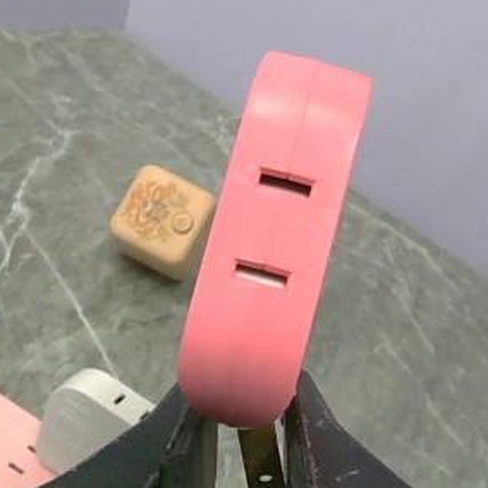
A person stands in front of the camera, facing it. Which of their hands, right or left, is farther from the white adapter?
left

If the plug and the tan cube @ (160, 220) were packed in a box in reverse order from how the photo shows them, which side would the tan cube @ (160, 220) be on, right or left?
right

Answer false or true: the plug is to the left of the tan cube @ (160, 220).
false

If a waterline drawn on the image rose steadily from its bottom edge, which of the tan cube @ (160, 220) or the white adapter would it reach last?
the tan cube

